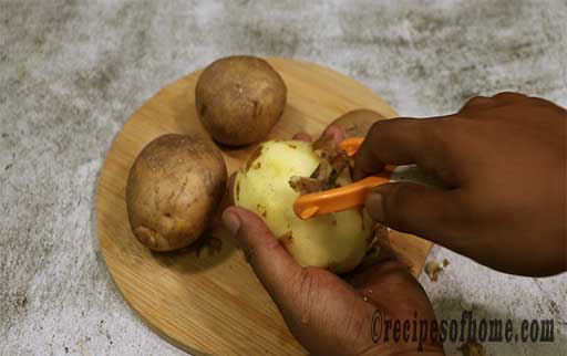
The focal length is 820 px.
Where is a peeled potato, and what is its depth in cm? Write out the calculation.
Location: (280, 216)
Endpoints: (250, 156), (356, 265)
Apparent span = √((356 - 250)² + (265 - 156)²) = 152 px
Physical span ≈ 9.3 cm
Depth = focal length · physical span / apparent span = 820 · 9.3 / 152 = 50.2 cm
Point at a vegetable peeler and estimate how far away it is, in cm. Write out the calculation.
Location: (356, 188)
Endpoints: (294, 208), (416, 166)
Apparent span = √((416 - 294)² + (208 - 166)²) = 129 px
Physical span ≈ 7.5 cm
Depth = focal length · physical span / apparent span = 820 · 7.5 / 129 = 47.7 cm
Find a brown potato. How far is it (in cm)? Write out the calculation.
Location: (174, 190)
Endpoints: (150, 248), (197, 137)
Apparent span = √((197 - 150)² + (248 - 137)²) = 121 px
Physical span ≈ 7.9 cm
Depth = focal length · physical span / apparent span = 820 · 7.9 / 121 = 53.5 cm
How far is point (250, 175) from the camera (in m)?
0.508
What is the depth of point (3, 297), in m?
0.575
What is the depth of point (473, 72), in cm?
71.4
